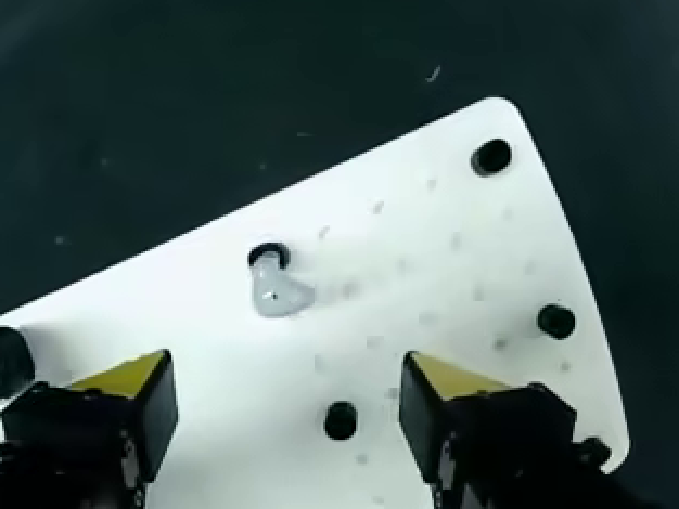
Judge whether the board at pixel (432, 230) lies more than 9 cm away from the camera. yes
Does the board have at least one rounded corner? Yes, it does.
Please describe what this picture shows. The picture shows two gripper fingers with yellow inner surfaces above a white board that bears several black round features and a small pale grey object, set against a dark background.
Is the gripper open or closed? The gripper is open.
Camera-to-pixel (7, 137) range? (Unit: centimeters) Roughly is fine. roughly 17 cm
